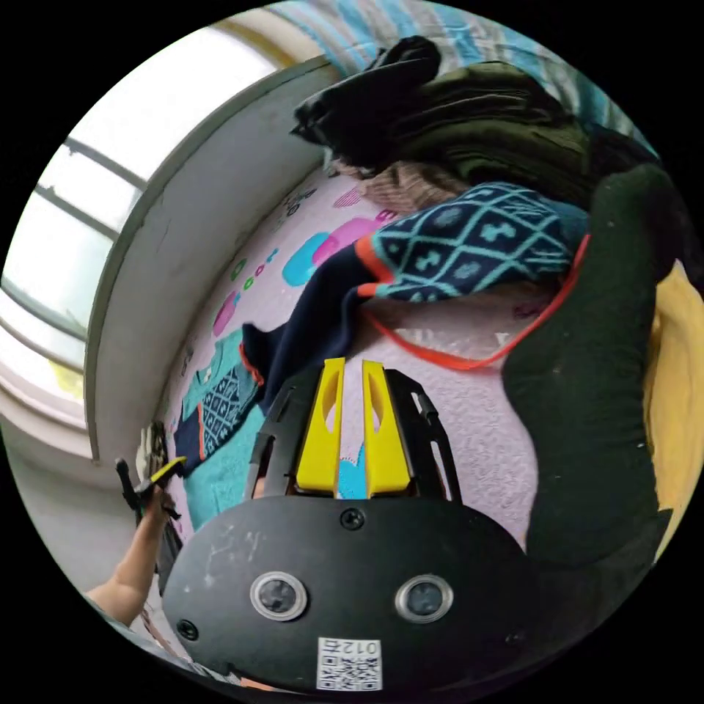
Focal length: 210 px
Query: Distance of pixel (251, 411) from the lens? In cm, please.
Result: ~35.7 centimetres.
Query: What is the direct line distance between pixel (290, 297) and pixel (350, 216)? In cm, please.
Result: ~23.1 centimetres.
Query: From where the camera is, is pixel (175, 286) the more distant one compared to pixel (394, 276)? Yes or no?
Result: Yes.
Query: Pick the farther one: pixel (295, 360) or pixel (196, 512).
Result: Pixel (196, 512).
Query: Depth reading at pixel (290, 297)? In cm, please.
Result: ~41.1 centimetres.
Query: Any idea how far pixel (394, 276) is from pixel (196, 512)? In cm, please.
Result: ~77.1 centimetres.
